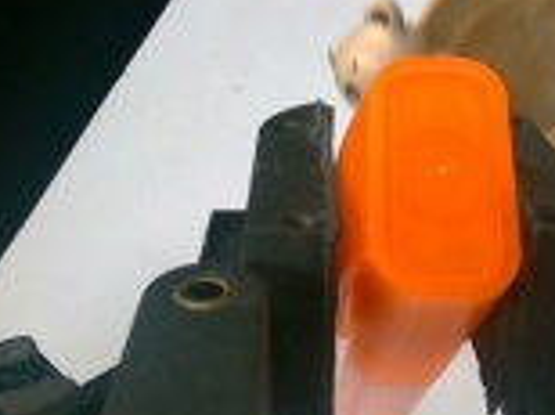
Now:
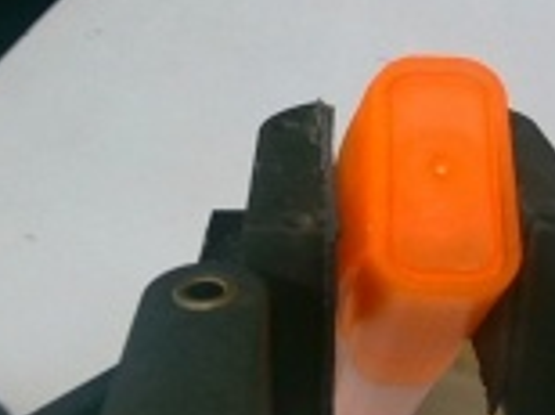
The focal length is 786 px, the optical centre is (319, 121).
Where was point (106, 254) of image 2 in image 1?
[304, 82]
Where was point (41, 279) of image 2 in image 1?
[252, 118]
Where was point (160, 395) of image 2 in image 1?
on the gripper
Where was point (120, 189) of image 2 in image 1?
[310, 28]
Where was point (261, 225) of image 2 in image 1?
on the gripper
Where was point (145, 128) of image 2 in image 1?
out of view
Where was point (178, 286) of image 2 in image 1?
on the gripper
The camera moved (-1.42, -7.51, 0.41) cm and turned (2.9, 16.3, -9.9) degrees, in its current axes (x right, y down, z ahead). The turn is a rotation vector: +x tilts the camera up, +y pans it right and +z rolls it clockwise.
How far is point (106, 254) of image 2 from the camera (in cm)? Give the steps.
Match in image 1: (304, 82)
Lens distortion: small
With the camera's turn undone = (304, 82) rotated by (-2.9, -16.3, 9.9) degrees = (78, 99)
Disparity in y = 99 − 254 = -155 px
Pixels from centre = 99 − 121 = -22 px
Depth = (focal length × move down − pixels from centre × move ahead) / disparity = (786 × (-7.51) − (-22) × 0.41) / (-155) = (-5902.86 − (-9.02)) / (-155) = -5893.84 / (-155) = 38.0 cm
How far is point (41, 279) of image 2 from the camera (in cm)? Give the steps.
Match in image 1: (252, 118)
Lens distortion: small
With the camera's turn undone = (252, 118) rotated by (-2.9, -16.3, 9.9) degrees = (14, 126)
Disparity in y = 126 − 279 = -153 px
Pixels from centre = 126 − 121 = 5 px
Depth = (focal length × move down − pixels from centre × move ahead) / disparity = (786 × (-7.51) − 5 × 0.41) / (-153) = (-5902.86 − 2.05) / (-153) = -5904.91 / (-153) = 38.6 cm
